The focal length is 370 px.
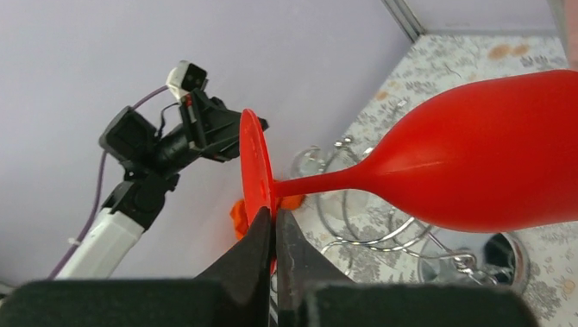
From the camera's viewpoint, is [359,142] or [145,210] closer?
[145,210]

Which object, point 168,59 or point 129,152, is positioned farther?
point 168,59

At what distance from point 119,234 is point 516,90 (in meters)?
0.47

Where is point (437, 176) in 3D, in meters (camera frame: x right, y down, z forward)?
(0.064, 0.006, 0.163)

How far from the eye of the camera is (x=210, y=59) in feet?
2.56

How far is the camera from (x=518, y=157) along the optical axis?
0.509 ft

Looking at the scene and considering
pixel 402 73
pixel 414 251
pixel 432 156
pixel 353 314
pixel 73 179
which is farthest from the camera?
pixel 402 73

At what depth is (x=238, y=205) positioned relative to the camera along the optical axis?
35.28 inches

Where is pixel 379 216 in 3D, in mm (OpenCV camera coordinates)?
(168, 99, 704)

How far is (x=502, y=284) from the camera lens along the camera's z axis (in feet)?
1.57

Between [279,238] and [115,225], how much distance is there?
44.4cm

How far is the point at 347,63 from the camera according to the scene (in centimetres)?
92.1

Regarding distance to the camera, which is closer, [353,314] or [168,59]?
[353,314]

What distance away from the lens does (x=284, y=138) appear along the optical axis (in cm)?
90.6

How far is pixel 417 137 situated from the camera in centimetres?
17.2

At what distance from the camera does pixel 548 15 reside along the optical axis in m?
0.66

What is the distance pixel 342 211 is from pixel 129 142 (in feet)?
1.46

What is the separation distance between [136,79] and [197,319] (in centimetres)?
77.8

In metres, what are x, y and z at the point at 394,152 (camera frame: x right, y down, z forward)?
(0.049, -0.005, 0.174)

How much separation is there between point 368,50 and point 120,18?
1.872 feet

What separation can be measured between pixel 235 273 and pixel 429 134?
12.2 cm

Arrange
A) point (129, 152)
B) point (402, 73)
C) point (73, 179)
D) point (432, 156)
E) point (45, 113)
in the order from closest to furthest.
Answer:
point (432, 156), point (129, 152), point (45, 113), point (73, 179), point (402, 73)

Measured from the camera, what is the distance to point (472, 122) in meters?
0.17
